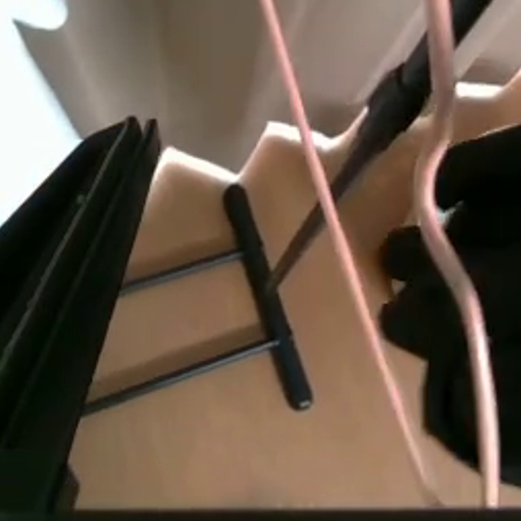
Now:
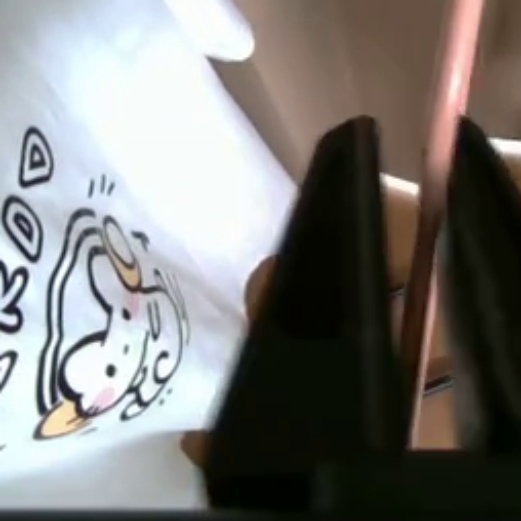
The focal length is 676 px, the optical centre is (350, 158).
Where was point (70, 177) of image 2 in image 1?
out of view
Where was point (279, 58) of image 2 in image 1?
[92, 34]
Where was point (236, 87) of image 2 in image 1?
[44, 57]
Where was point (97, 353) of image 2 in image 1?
out of view
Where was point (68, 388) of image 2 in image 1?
out of view
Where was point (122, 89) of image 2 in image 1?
out of view
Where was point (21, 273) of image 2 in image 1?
out of view
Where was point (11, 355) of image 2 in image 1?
out of view
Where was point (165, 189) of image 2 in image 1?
out of view
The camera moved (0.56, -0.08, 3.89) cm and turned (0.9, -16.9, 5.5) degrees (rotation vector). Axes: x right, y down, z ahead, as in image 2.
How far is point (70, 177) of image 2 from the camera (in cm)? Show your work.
In image 1: out of view, so can't triangulate
Depth by eye ≈ 39.6 cm
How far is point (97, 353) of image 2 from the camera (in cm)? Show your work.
In image 1: out of view, so can't triangulate
Depth by eye ≈ 39.8 cm
